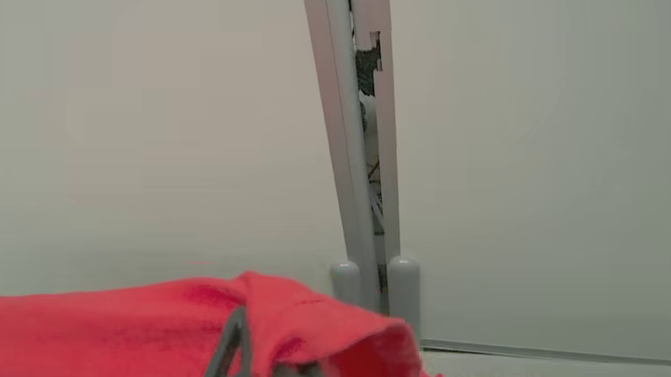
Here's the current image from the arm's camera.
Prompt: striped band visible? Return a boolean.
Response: False

